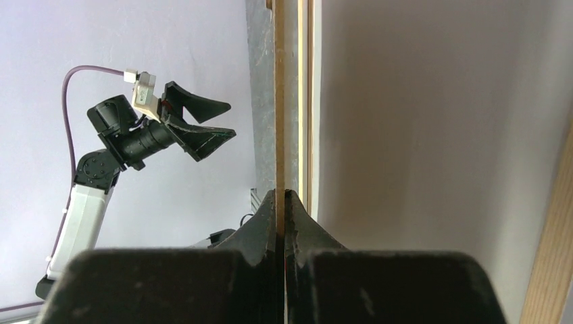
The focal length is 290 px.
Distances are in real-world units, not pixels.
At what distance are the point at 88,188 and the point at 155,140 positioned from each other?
144 mm

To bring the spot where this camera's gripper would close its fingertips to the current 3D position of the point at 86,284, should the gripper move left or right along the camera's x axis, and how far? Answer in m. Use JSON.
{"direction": "left", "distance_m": 0.020}

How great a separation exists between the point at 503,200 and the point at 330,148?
0.733 feet

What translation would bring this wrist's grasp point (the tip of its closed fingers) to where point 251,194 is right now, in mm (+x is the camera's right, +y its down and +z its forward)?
(-108, 87, 811)

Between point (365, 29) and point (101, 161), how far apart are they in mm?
476

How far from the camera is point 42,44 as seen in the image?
71.1cm

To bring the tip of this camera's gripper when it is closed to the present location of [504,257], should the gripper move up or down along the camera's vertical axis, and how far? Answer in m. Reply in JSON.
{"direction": "down", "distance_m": 0.040}

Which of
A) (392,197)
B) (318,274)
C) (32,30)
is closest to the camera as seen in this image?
(318,274)

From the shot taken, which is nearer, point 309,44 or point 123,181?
point 309,44

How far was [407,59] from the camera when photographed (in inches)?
9.22

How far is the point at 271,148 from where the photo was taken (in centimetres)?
66.9

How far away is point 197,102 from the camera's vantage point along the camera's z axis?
0.572m

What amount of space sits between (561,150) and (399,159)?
120 millimetres

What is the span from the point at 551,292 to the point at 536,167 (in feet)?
0.216

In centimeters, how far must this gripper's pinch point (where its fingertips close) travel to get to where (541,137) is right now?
13.8

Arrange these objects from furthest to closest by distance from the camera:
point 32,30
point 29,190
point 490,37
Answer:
1. point 29,190
2. point 32,30
3. point 490,37

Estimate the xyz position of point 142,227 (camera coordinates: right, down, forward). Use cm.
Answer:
(-43.1, 19.6, 87.7)

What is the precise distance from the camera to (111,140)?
0.510 m

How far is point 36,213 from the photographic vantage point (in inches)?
30.73

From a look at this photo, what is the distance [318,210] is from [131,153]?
1.144ft

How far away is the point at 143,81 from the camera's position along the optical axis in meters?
0.462

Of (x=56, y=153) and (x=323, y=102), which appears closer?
(x=323, y=102)

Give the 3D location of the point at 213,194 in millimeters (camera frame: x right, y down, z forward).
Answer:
(-226, 99, 928)

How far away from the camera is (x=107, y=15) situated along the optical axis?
0.740m

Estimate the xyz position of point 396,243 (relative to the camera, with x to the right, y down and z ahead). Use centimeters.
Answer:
(10.4, 7.5, 27.2)

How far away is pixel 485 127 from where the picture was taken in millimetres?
178

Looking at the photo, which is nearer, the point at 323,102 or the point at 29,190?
the point at 323,102
